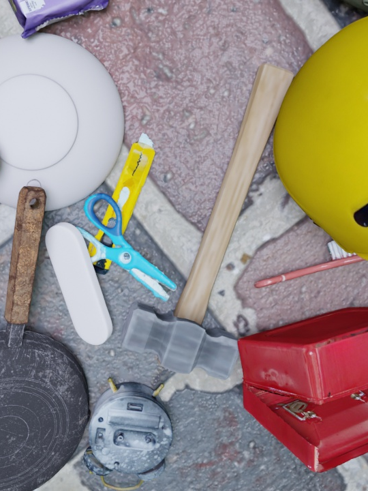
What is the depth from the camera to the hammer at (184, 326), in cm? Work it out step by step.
Opposite edges: (262, 64), (196, 367)
Physical size parallel to the image plane ≈ 31.8 cm
Apparent size = sqrt((262 - 196)^2 + (367 - 64)^2) = 310 px
Focal length ≈ 630 px
Distance = focal length * physical size / apparent size = 630 * 31.8 / 310 = 64.6 cm
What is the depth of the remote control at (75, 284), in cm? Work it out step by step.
Opposite edges: (58, 223), (99, 344)
Physical size parallel to the image plane ≈ 13.4 cm
Apparent size = sqrt((99 - 58)^2 + (344 - 223)^2) = 128 px
Distance = focal length * physical size / apparent size = 630 * 13.4 / 128 = 66.0 cm
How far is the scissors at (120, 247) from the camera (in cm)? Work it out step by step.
Opposite edges: (90, 195), (166, 301)
Physical size parallel to the image plane ≈ 13.1 cm
Apparent size = sqrt((166 - 90)^2 + (301 - 195)^2) = 130 px
Distance = focal length * physical size / apparent size = 630 * 13.1 / 130 = 63.5 cm
